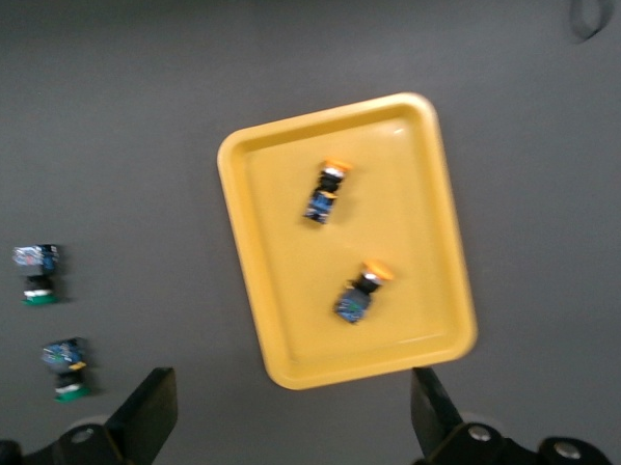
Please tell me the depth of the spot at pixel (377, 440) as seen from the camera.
around 54.2 cm
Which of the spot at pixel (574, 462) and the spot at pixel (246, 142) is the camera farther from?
the spot at pixel (246, 142)
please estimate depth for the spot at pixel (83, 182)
around 53.1 cm
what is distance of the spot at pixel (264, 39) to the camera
around 50.5 cm
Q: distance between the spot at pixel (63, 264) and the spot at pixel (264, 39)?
around 39.8 cm
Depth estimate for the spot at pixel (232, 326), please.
around 53.8 cm
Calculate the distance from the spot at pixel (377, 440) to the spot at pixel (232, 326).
around 25.4 cm
